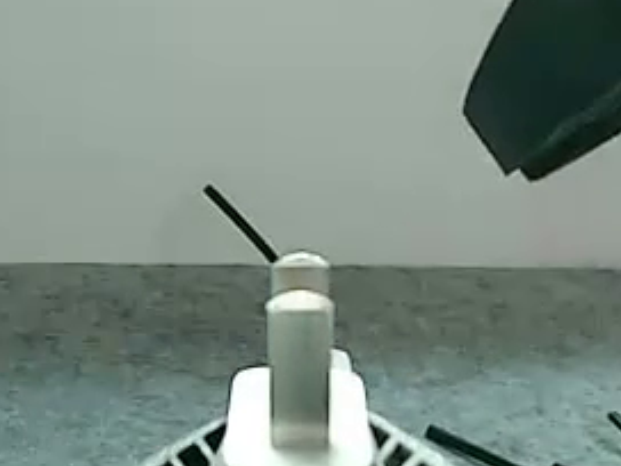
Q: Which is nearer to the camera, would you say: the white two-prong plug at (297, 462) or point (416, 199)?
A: white two-prong plug at (297, 462)
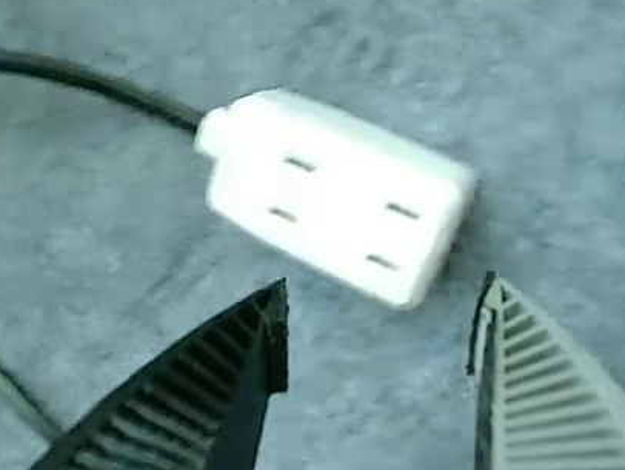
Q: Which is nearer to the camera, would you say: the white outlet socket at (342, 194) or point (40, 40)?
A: white outlet socket at (342, 194)
